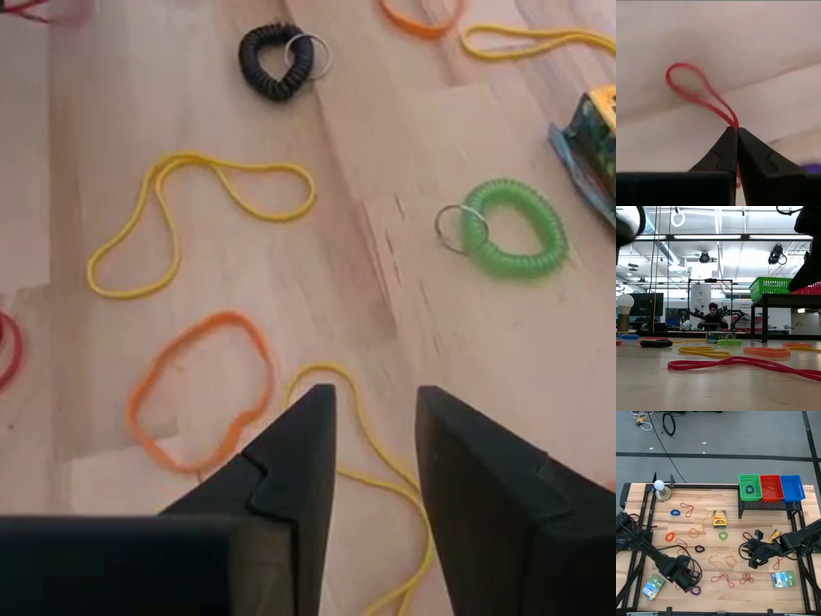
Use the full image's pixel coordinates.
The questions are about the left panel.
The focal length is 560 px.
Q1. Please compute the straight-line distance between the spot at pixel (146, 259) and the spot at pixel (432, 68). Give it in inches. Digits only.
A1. 7.4

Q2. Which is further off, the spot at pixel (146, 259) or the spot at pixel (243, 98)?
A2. spot at pixel (243, 98)

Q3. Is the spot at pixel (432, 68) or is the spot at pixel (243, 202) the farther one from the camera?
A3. spot at pixel (432, 68)

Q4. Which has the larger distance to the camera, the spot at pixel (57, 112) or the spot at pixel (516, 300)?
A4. spot at pixel (57, 112)

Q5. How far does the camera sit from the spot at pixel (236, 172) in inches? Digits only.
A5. 10.6

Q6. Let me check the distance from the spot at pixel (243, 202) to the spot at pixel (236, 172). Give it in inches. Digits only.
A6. 0.8

